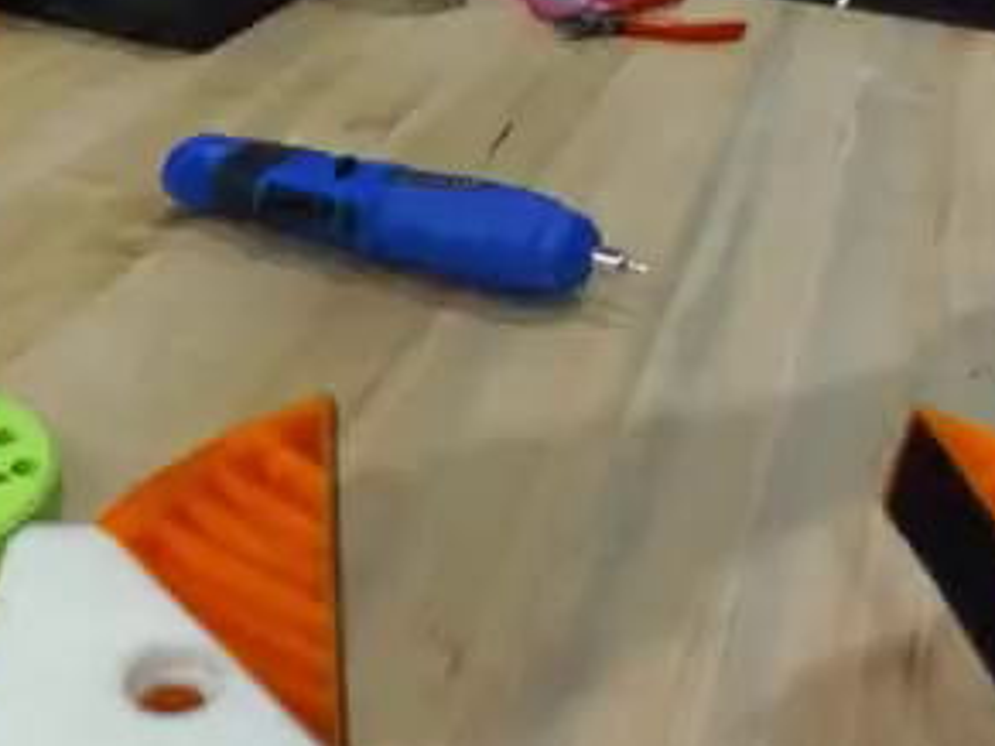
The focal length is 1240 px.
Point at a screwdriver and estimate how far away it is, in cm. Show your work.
Pixel: (490, 237)
Opposite edges: (162, 170), (644, 267)
Apparent size = √((644 - 162)² + (267 - 170)²) = 492 px
Real size ≈ 22.9 cm
Distance = focal length · real size / apparent size = 1240 · 22.9 / 492 = 57.7 cm
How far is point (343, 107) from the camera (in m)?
0.719
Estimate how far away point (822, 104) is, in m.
0.749
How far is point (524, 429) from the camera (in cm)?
47.1
